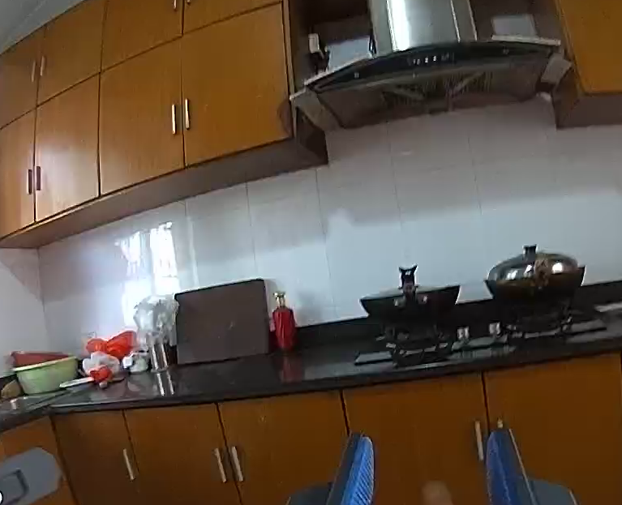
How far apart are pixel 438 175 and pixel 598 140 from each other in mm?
631

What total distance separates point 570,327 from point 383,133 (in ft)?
3.30

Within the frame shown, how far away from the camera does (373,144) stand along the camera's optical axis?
1.87 metres

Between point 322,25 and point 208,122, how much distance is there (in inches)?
26.51

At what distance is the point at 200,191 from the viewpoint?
6.643ft

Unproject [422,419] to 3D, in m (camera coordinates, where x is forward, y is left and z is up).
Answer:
(1.218, -0.281, -0.430)

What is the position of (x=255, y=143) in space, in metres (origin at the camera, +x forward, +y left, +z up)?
(1.609, 0.191, 0.353)

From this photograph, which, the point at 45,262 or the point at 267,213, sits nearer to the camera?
the point at 267,213

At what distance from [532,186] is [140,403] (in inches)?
60.52

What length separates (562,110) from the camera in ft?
5.13

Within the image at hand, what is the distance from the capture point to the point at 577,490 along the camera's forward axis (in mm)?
1085

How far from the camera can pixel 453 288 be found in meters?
1.44

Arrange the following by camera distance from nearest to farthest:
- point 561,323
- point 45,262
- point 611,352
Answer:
point 611,352 < point 561,323 < point 45,262

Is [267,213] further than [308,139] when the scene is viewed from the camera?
Yes

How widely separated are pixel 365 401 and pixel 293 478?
12.67 inches

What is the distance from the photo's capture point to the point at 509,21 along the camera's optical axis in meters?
1.75

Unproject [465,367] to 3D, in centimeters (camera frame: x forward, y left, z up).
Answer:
(119.2, -38.3, -28.8)

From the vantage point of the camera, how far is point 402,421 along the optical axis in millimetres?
1233

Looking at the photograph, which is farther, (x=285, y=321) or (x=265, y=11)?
(x=285, y=321)

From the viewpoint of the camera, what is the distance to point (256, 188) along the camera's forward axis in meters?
2.01

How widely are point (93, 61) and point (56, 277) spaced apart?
1.08 m

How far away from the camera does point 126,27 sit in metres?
1.82

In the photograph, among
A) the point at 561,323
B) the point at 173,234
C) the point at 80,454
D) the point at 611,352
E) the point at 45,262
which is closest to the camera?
the point at 611,352
